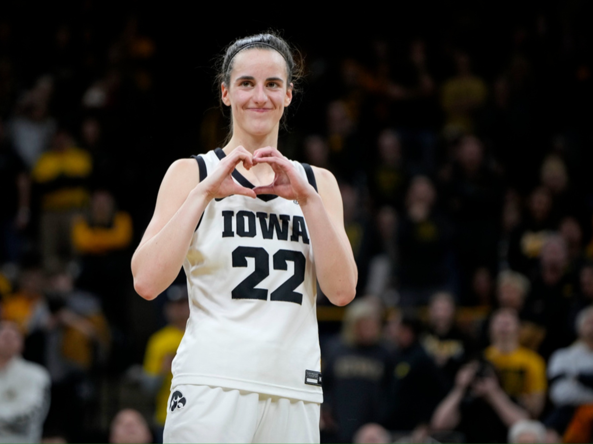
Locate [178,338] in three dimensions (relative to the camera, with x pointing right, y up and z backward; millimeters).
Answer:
(-1126, -1110, -16730)

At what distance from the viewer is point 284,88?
6.46 m

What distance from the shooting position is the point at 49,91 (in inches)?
896

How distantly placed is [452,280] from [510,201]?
48.8 inches

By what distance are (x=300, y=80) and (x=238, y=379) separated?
7.63 ft

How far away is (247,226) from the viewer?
618 cm

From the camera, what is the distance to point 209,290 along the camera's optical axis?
6.07 meters

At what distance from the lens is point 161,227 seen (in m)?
6.15

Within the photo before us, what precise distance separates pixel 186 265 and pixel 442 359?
10.2 meters

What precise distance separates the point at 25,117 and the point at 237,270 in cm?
1697

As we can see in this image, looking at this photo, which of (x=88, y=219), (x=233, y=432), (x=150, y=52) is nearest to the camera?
(x=233, y=432)

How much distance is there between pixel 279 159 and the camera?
5988mm

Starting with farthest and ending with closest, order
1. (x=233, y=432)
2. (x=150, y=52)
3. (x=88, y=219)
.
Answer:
(x=150, y=52)
(x=88, y=219)
(x=233, y=432)

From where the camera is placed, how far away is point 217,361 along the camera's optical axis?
5823 millimetres

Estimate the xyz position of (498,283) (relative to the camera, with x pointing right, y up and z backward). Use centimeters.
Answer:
(204, -62, -1771)

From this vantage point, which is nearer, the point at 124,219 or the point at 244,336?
the point at 244,336

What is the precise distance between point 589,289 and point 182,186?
10959mm

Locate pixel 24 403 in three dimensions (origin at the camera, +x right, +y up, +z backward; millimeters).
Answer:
(-2500, -1667, -16162)

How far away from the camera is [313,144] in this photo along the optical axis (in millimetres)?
20938

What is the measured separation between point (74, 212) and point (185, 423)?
15301mm

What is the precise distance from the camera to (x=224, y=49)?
721 cm

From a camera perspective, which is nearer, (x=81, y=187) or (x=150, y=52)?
(x=81, y=187)

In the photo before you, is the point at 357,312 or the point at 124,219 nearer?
the point at 357,312
